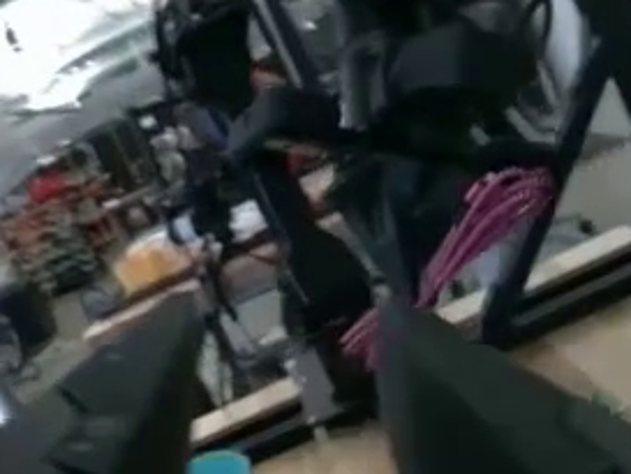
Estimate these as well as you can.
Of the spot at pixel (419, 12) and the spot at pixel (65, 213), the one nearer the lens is the spot at pixel (419, 12).
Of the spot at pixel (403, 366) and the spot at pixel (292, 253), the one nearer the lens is the spot at pixel (403, 366).
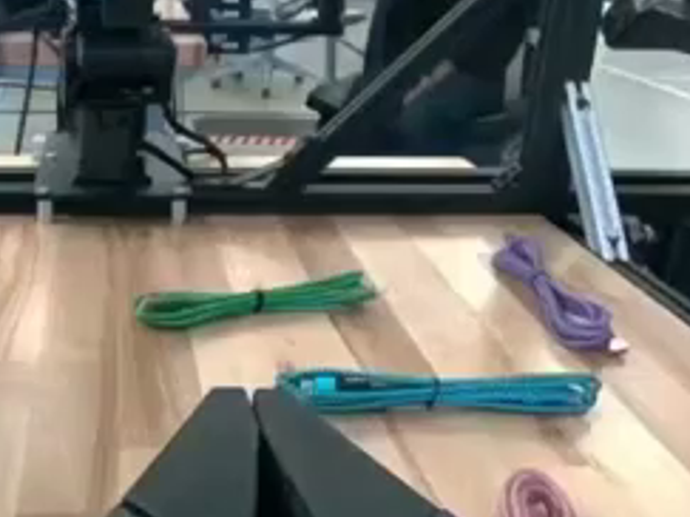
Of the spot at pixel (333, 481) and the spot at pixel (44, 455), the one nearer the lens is the spot at pixel (333, 481).
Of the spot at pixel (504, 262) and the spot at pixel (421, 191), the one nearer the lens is the spot at pixel (504, 262).
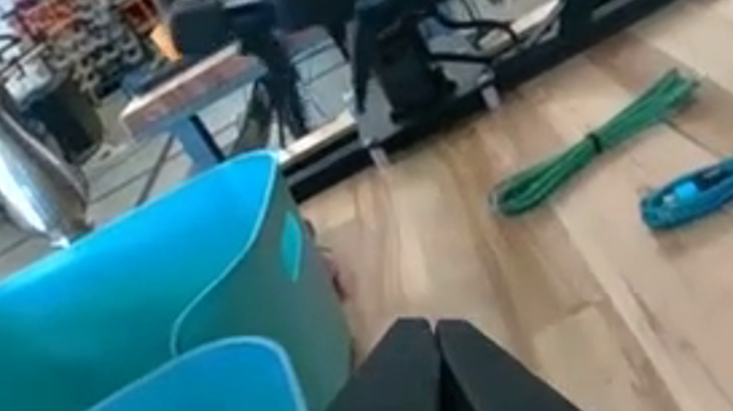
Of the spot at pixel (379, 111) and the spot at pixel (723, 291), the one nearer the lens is the spot at pixel (723, 291).
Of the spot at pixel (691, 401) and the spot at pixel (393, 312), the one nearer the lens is the spot at pixel (691, 401).
